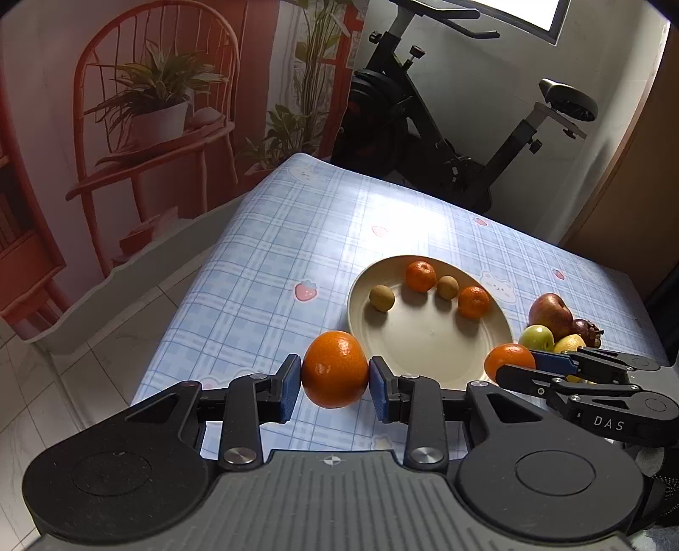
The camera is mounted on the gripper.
**Question:** How far does the checked tablecloth at (x=297, y=237) lie from the point of view of this shot, in inches? Answer in a sentence.
**Answer:** The checked tablecloth at (x=297, y=237) is at a depth of 15.7 inches.

**Question:** Estimate the real-world distance between the exercise bike at (x=419, y=113) and the checked tablecloth at (x=297, y=237). (in inches) Answer in a sentence.
**Answer:** The exercise bike at (x=419, y=113) and the checked tablecloth at (x=297, y=237) are 35.1 inches apart.

**Question:** Which has the larger distance to the camera, point (x=95, y=356) or the exercise bike at (x=419, y=113)? Answer in a sentence.
**Answer:** As for point (x=95, y=356) and the exercise bike at (x=419, y=113), the farther away is the exercise bike at (x=419, y=113).

**Question:** How much distance separates the camera from point (x=545, y=342), in inches? Answer in a sentence.
**Answer:** The camera is separated from point (x=545, y=342) by 12.0 inches.

**Question:** Along the viewing direction, how far away is the cream plate at (x=429, y=352), in inches? Answer in a sentence.
**Answer:** Looking through the camera, the cream plate at (x=429, y=352) is about 12.5 inches away.

**Question:** Estimate depth: point (x=505, y=370). (in inches) Answer in a sentence.
**Answer:** In this image, the depth of point (x=505, y=370) is roughly 7.9 inches.

**Question:** What's the depth to point (x=308, y=334), in inches? Answer in a sentence.
**Answer:** The distance between the lens and point (x=308, y=334) is 12.2 inches.

